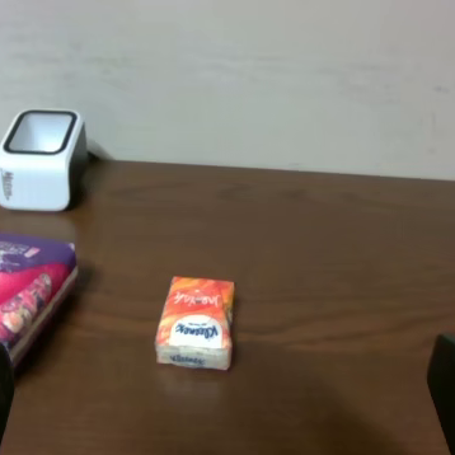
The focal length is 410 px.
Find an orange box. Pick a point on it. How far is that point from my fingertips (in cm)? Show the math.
Where the fingertips would meet: pixel (212, 378), depth: about 9.5 cm
Orange box: pixel (193, 338), depth: about 28.6 cm
Ahead = object depth - fingertip depth = 28.6 - 9.5 = 19.1 cm
Right of the fingertips: about -1.4 cm
Down from the fingertips: about 4.3 cm
Total distance = sqrt(ahead^2 + right^2 + down^2) = sqrt(19.1^2 + (-1.4)^2 + 4.3^2) = 19.6 cm
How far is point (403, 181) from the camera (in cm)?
60.0
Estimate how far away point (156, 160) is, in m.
0.612
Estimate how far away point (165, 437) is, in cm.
25.3
